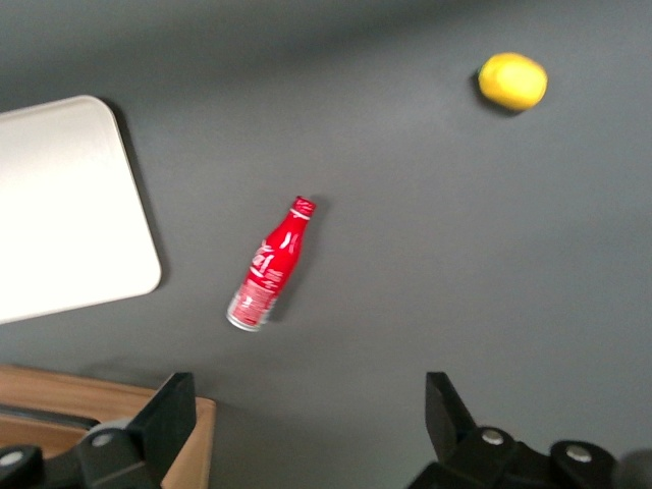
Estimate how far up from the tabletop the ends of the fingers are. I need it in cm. To bring its tips level with the tabletop, the hand must descend 37.5 cm.
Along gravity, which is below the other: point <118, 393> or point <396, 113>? The one that's lower is point <396, 113>.
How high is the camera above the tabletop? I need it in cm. The lens's height over the tabletop is 51.7 cm.
